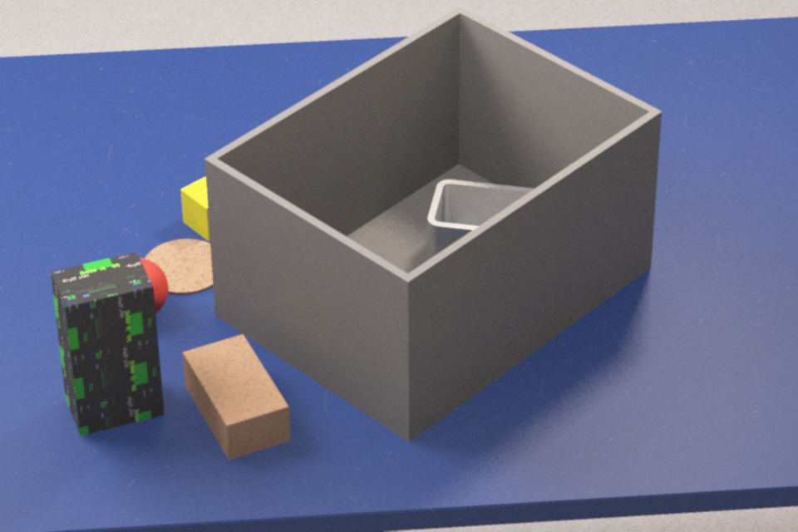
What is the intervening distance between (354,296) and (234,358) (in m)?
0.17

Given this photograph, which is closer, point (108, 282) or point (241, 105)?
point (108, 282)

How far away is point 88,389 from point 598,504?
54.5 cm

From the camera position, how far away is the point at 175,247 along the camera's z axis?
3004 mm

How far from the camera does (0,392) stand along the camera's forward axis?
110.97 inches

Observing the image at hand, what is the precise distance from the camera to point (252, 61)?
3299 mm

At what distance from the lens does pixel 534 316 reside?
2.83m

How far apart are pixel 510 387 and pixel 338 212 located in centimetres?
31.8

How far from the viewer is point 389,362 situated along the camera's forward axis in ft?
8.88

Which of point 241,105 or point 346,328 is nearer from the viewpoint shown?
point 346,328

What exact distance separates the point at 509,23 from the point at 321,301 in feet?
7.49

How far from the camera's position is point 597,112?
289.9 cm

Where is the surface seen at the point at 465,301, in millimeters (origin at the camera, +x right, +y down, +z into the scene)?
(69, 37, 2710)

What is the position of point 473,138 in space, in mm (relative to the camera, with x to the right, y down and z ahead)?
(88, -151, 3081)

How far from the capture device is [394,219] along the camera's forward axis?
304.4 cm

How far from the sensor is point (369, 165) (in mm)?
2989

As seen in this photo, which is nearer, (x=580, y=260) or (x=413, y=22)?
(x=580, y=260)
